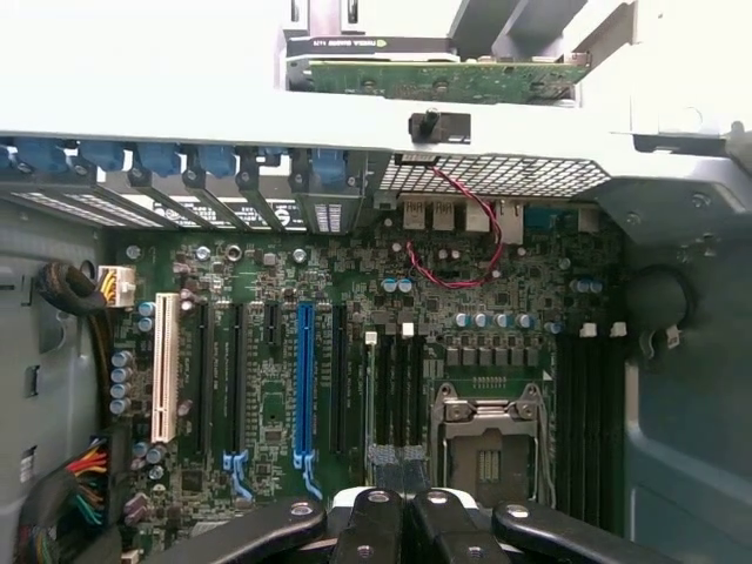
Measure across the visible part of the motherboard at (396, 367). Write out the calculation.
Actual span: about 27.1 cm
Edge pixels: (113, 394), (555, 352)
Span in the image = sqrt((555 - 113)^2 + (394 - 352)^2) = 444 px
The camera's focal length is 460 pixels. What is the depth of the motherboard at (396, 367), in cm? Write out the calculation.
Depth = focal length * actual span / span in the image = 460 * 27.1 / 444 = 28.1 cm
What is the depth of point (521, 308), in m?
0.298
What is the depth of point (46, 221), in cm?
22.2
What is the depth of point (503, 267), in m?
0.298
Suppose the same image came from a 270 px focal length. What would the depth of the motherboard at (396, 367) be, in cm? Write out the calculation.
Depth = focal length * actual span / span in the image = 270 * 27.1 / 444 = 16.5 cm
